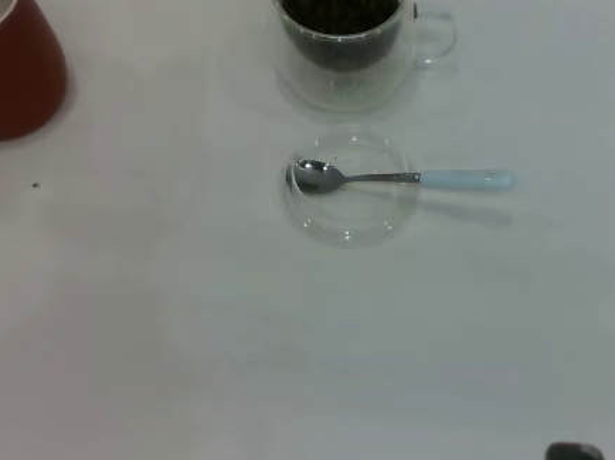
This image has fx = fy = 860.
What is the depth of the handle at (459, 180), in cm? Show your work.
True span ≈ 6.2 cm
Edge pixels: (420, 180), (515, 180)
Span in pixels = 515 - 420 = 95 px
Distance from the camera = focal length * true span / span in pixels = 860 * 6.2 / 95 = 56.1 cm
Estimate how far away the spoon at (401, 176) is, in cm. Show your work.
True span ≈ 14.1 cm
Edge pixels: (295, 176), (513, 176)
Span in pixels = 513 - 295 = 218 px
Distance from the camera = focal length * true span / span in pixels = 860 * 14.1 / 218 = 55.6 cm
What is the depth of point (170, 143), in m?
0.568
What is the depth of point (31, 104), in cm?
55.2
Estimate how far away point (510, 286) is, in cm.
52.8
